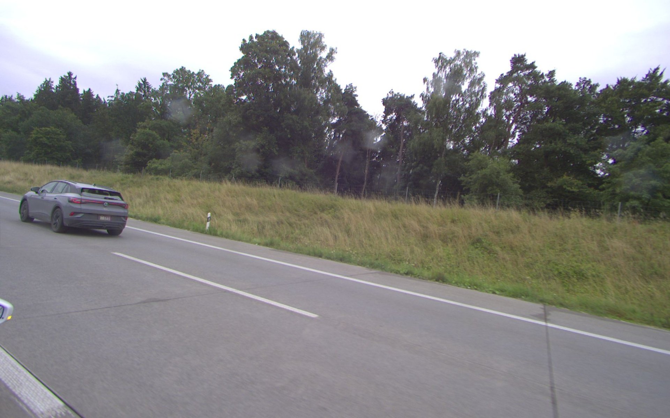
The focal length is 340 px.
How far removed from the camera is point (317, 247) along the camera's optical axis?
15.3 m

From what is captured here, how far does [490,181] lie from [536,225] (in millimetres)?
10264

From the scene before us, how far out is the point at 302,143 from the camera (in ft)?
144

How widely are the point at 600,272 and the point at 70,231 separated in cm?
1896

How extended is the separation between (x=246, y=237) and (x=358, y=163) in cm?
4324

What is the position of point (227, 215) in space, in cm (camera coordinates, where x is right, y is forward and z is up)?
(-744, 2348, 22)

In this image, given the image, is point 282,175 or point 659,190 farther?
point 282,175

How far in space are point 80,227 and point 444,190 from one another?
45574mm

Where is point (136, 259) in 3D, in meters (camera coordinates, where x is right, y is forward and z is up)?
(-4.67, 8.06, -0.93)

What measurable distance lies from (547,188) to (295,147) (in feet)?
87.3

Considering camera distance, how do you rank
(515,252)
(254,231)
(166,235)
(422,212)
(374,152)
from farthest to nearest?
(374,152), (254,231), (422,212), (515,252), (166,235)

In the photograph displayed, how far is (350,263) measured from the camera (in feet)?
42.5

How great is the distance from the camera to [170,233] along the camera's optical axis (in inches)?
593

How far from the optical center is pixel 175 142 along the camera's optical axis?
165 feet

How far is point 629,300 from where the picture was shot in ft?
39.3

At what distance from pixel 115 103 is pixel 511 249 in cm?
7846

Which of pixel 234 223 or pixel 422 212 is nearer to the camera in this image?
pixel 422 212

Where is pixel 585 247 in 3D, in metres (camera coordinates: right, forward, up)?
(10.47, 14.46, -1.16)

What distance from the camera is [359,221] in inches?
772

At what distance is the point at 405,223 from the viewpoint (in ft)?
61.3

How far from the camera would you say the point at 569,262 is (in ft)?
45.9

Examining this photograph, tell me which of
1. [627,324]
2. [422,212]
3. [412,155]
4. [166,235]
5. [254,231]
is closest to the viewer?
[627,324]

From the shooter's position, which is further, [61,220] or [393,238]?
[393,238]
